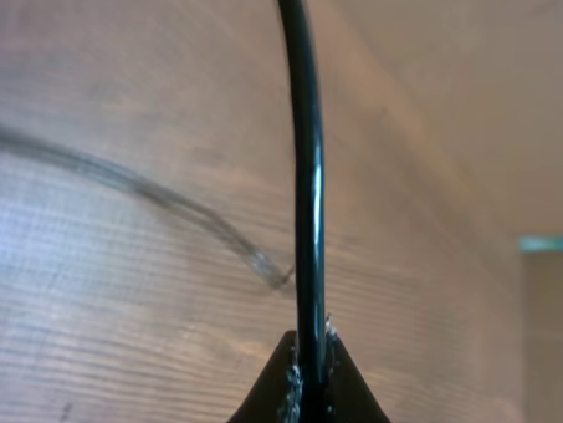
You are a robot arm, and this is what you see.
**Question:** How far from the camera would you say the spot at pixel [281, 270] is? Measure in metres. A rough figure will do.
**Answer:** Roughly 0.34 meters

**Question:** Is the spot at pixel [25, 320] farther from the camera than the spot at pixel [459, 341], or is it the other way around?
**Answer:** The spot at pixel [459, 341]

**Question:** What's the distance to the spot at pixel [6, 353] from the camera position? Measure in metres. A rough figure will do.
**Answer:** Roughly 0.20 meters

